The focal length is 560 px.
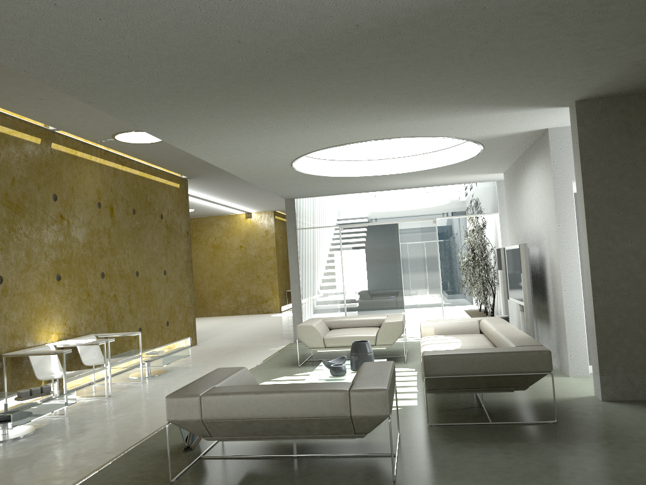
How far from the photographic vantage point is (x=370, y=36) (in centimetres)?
334

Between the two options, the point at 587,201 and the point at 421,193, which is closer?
the point at 587,201

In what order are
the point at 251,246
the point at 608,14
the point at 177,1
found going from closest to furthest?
1. the point at 177,1
2. the point at 608,14
3. the point at 251,246

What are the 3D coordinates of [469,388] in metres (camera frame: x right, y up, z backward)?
(1.23, -1.22, -4.68)

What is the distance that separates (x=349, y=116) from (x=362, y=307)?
5.75m

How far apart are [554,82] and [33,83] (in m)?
4.73

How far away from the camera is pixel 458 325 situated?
6.98 metres

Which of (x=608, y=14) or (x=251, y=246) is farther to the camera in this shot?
(x=251, y=246)

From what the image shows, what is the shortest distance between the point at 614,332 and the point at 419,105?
265cm

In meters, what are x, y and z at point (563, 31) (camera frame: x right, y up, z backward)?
(1.49, 1.30, -3.47)

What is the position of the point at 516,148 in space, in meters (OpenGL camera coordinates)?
(2.48, 1.20, -7.18)

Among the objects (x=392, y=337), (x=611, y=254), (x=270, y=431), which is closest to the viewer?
(x=270, y=431)

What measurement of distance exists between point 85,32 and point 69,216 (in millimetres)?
4770

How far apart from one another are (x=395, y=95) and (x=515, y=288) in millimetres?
4074

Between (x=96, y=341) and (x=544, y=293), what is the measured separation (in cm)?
542

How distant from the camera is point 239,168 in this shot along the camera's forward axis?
7.28m

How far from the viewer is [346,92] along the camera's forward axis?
4.38 m

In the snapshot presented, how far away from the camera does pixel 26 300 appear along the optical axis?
20.9 ft

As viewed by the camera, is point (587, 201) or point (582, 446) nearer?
point (582, 446)

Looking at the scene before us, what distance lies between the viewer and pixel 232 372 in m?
4.37

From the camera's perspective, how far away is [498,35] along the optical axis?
3461mm

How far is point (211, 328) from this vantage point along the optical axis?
47.3 ft

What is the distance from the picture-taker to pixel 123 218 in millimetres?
8656
